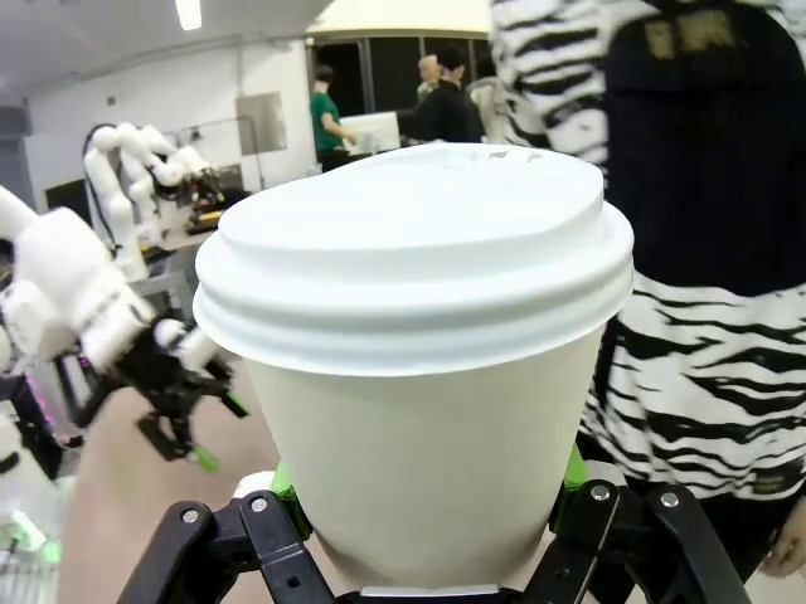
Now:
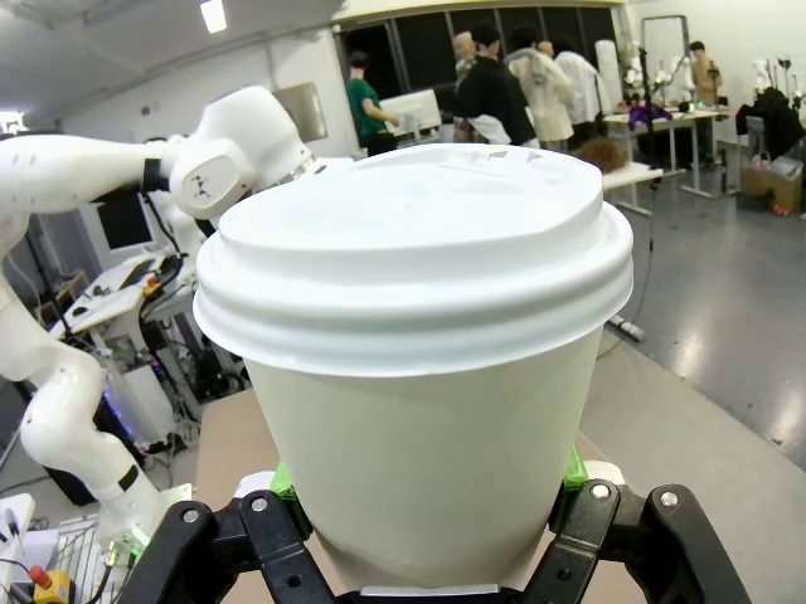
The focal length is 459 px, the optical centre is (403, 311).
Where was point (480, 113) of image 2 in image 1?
[434, 137]
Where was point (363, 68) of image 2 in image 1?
[327, 83]
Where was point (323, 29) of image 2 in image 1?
[296, 40]
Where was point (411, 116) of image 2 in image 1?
[370, 136]
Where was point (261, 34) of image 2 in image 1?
[234, 38]
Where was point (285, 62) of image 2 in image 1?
[254, 69]
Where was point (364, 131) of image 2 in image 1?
[319, 146]
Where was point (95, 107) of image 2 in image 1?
[62, 91]
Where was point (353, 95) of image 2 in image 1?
[314, 108]
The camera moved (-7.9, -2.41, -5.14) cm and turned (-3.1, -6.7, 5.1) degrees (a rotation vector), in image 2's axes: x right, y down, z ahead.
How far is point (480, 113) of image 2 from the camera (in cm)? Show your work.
Same point in image 1: (434, 137)
Lens distortion: too large to triangulate
Estimated depth ≈ 279.1 cm
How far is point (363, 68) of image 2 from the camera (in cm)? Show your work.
Same point in image 1: (327, 83)
Lens distortion: too large to triangulate
Estimated depth ≈ 403.3 cm
